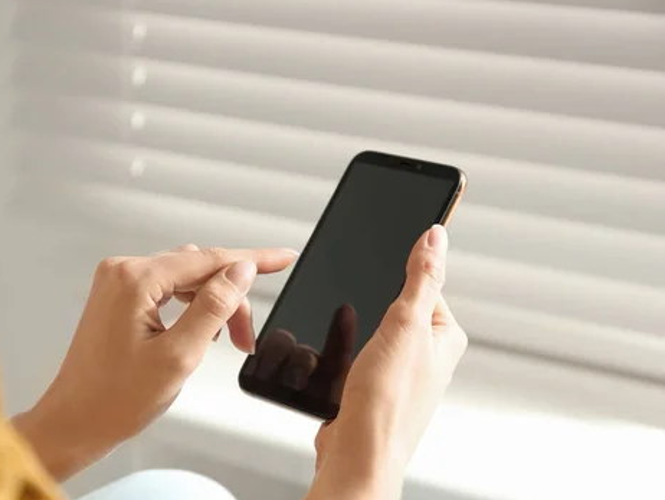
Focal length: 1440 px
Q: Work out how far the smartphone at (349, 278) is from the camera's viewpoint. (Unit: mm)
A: The depth is 745 millimeters.
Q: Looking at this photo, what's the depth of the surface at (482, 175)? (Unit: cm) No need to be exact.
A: I'd say 85 centimeters.
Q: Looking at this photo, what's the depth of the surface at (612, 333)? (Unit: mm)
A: It's roughly 850 millimeters from the lens.
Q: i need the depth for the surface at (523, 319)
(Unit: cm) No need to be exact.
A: 87 centimeters from the camera.
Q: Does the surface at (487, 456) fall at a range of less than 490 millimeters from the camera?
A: no
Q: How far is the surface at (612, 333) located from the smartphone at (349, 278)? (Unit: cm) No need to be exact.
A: It comes to 20 centimeters.
